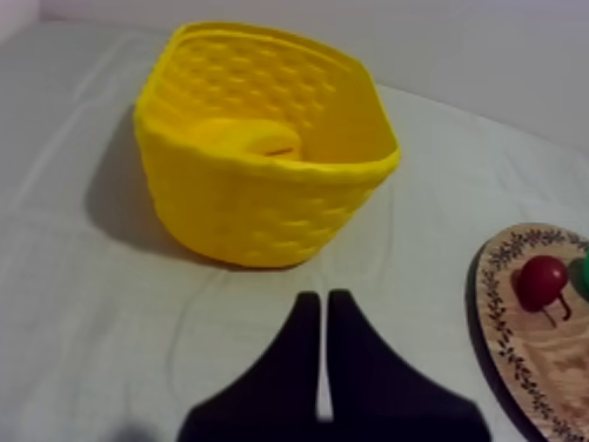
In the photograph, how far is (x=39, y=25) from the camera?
2.038 feet

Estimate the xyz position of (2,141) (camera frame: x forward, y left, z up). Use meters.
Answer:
(0.413, 0.316, 0.086)

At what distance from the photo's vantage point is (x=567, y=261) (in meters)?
0.471

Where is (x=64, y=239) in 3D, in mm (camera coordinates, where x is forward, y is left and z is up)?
(346, 193, -15)

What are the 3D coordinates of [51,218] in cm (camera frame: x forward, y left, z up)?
(35.8, 21.4, 0.3)

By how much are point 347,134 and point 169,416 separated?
0.293 metres

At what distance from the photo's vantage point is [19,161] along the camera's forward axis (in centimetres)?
39.8

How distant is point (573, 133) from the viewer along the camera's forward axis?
714mm

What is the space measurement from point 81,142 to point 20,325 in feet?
0.749

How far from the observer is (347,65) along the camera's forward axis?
446 mm

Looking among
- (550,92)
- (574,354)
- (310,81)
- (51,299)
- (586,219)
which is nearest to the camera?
(51,299)

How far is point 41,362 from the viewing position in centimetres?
26.3

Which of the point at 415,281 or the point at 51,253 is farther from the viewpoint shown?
the point at 415,281

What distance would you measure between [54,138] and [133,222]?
0.161m

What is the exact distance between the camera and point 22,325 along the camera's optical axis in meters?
0.279

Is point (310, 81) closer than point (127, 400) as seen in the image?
No

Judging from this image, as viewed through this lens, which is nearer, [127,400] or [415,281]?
[127,400]

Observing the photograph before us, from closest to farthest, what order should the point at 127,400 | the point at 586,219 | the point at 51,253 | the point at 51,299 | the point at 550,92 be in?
1. the point at 127,400
2. the point at 51,299
3. the point at 51,253
4. the point at 586,219
5. the point at 550,92

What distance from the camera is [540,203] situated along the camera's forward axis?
566 mm

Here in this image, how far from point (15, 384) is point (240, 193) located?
202 millimetres

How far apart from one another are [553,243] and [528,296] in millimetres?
127

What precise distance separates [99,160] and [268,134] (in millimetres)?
183

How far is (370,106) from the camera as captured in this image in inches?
15.54
